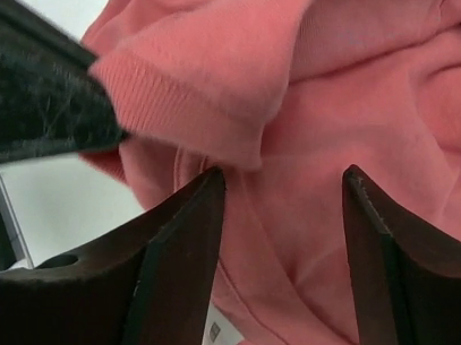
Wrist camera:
The white label seen at (221, 337): left or right of the hand?
=> Left
Give me the depth of the white label seen at (221, 337).
=> ~247 mm
